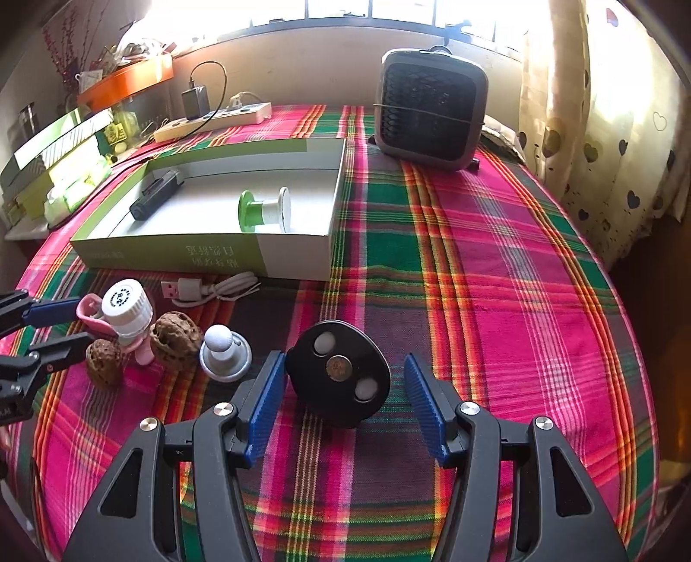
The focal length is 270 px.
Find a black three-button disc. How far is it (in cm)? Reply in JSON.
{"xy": [338, 374], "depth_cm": 10.5}
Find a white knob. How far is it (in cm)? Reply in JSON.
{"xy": [224, 352], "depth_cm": 10.9}
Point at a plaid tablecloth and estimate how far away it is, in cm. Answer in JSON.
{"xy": [497, 303], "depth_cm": 14.9}
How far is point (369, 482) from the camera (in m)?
0.091
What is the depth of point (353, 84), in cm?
46.0
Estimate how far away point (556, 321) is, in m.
0.139
